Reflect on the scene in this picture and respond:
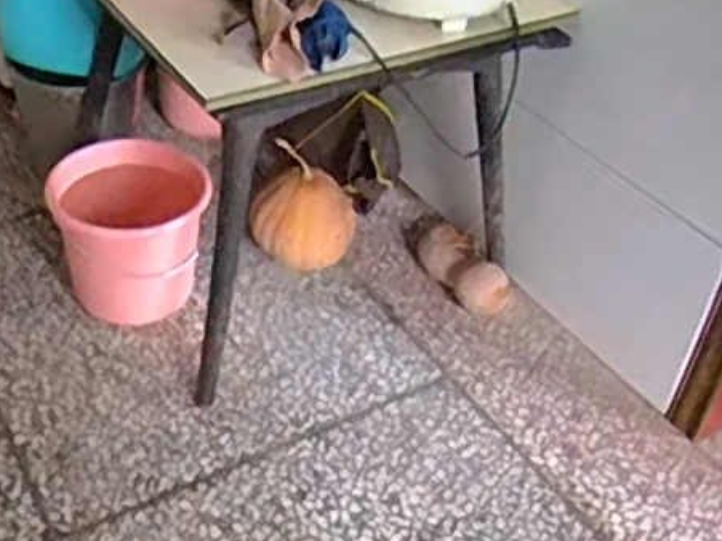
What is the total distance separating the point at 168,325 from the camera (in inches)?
76.02

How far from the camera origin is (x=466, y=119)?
1.816 metres

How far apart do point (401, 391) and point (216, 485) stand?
15.45 inches

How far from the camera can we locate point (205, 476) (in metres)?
1.703

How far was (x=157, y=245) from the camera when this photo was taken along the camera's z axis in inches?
71.02

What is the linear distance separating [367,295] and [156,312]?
0.447 meters

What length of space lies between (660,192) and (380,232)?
23.64 inches

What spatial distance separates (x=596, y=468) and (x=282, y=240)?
0.744 metres

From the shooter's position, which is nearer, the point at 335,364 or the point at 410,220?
the point at 335,364

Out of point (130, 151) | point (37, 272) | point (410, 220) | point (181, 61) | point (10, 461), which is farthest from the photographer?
point (410, 220)

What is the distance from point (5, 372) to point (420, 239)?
90.8 centimetres

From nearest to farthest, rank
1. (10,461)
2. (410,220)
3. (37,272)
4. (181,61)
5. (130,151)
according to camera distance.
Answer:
(181,61) < (10,461) < (130,151) < (37,272) < (410,220)

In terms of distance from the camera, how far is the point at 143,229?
5.845 feet

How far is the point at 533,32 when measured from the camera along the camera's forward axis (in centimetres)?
168.5

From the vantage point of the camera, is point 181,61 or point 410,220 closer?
point 181,61

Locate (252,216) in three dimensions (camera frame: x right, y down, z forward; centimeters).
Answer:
(-22.9, -11.3, 208.3)

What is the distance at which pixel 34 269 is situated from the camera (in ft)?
6.629

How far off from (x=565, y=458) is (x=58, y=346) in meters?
0.954

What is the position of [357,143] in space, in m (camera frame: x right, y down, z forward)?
(-0.007, -0.267, 2.083)

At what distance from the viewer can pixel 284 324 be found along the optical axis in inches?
77.08

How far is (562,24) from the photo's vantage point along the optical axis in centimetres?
166.8

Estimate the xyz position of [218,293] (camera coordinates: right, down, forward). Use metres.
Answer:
(-0.247, 0.040, 1.724)

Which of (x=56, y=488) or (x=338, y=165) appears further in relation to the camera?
(x=338, y=165)
